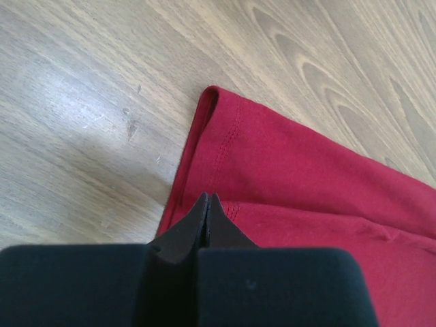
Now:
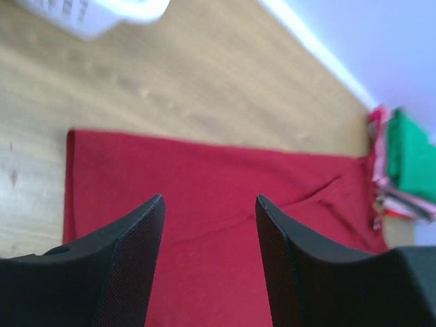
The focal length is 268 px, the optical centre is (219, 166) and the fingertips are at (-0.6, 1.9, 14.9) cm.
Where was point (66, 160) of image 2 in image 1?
[192, 123]
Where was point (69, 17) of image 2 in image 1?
out of view
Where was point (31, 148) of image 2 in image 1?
[159, 97]
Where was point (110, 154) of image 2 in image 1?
[247, 132]
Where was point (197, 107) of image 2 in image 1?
[352, 98]
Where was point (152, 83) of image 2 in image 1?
[315, 50]
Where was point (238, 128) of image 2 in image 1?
[385, 139]
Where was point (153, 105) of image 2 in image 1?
[306, 81]
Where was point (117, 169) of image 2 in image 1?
[245, 152]
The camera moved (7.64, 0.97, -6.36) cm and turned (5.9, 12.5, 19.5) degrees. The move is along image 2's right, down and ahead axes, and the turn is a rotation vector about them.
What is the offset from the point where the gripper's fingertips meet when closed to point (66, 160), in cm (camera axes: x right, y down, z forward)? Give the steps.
In image 1: (192, 123)
Lens distortion: small
Without the rotation = (192, 123) rotated by (-5.9, -12.5, -19.5) degrees = (123, 171)
Shift in x = 123 - 66 = 57 px
Pixels from centre = 123 - 219 = -96 px
Depth = (focal length * move right - pixels from centre * move ahead) / shift = (268 * 7.64 - (-96) * (-6.36)) / 57 = (2047.52 - 610.56) / 57 = 1436.96 / 57 = 25.2 cm
Right of the camera: about -14.6 cm
Down from the camera: about -0.6 cm
From the fingertips = (right, down, depth) - fingertips = (-14.6, -0.6, 25.2) - (-0.6, 1.9, 14.9) = (-14.0, -2.5, 10.3) cm
Between the fingers? no
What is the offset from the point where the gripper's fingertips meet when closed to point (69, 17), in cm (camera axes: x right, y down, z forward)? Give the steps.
In image 1: out of view, so can't triangulate
Depth: about 23.8 cm
Right of the camera: about -13.5 cm
Down from the camera: about -13.5 cm
From the fingertips = (right, down, depth) - fingertips = (-13.5, -13.5, 23.8) - (-0.6, 1.9, 14.9) = (-12.9, -15.4, 8.9) cm
Between the fingers? no
